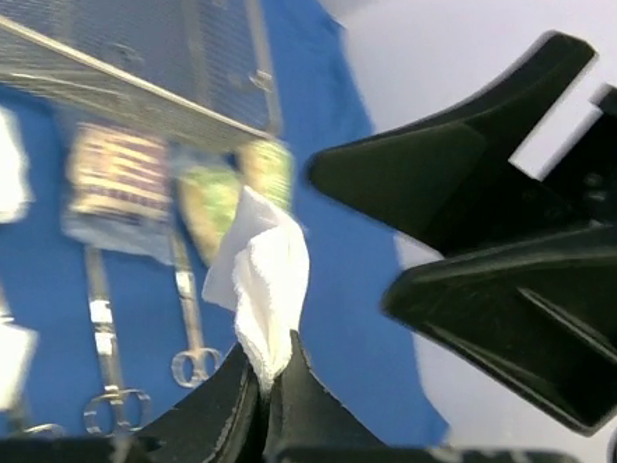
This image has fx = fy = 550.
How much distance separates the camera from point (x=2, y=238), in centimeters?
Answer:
33.0 centimeters
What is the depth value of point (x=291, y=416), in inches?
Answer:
3.3 inches
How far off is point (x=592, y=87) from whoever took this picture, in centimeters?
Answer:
78.4 centimeters
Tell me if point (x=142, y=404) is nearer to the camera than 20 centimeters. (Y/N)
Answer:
N
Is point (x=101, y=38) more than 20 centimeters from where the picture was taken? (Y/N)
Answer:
Y
